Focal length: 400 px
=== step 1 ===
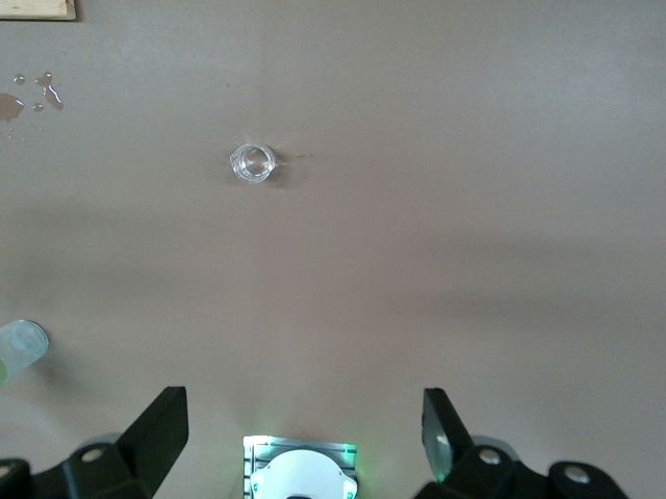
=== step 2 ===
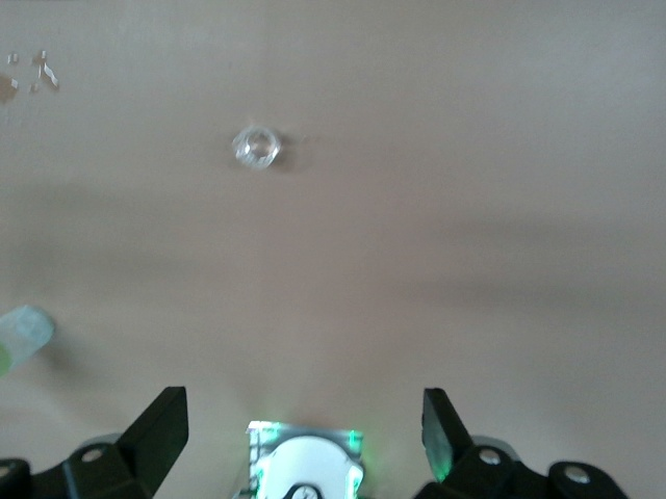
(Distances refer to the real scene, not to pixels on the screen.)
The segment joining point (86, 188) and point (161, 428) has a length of 55.3 cm.
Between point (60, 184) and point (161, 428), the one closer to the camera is point (161, 428).
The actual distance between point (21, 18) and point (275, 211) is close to 39.1 cm.
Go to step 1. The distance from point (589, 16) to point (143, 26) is 55.8 cm.
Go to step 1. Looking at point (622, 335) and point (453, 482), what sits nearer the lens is point (453, 482).
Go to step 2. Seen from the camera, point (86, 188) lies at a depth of 56.7 cm.
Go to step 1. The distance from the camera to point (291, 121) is 53.8 cm.
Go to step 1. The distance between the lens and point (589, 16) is 49.0 cm.
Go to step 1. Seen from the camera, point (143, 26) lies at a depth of 51.1 cm.
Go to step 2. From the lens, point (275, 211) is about 56.4 cm away.
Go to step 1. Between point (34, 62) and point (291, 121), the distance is 34.8 cm.
